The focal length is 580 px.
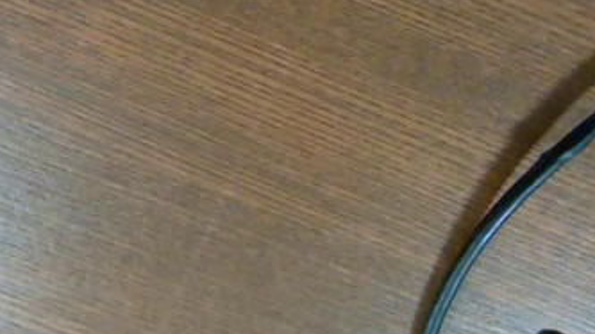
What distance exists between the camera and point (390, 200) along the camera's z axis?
19.1 cm

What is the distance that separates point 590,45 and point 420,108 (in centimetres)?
5.4

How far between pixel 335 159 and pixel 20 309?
123 mm

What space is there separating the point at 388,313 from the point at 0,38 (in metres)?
0.159

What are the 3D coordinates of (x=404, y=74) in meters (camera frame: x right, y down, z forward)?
(0.033, -0.029, 0.185)

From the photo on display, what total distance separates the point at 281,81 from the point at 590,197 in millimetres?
105

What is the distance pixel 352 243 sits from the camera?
19.4cm

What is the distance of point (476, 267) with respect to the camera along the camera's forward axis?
0.194 m

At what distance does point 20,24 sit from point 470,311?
177 millimetres

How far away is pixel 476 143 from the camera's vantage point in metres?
0.188

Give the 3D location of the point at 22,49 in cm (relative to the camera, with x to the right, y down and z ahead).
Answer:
(-9.2, -3.9, 18.6)

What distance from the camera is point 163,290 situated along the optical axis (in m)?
0.198

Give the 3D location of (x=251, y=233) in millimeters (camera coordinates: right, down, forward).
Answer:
(-16, 22, 194)

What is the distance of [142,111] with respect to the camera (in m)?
0.189

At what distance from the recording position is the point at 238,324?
199mm

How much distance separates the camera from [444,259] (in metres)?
0.194

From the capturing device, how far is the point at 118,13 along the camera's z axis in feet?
0.603

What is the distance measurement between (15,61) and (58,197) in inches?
1.88
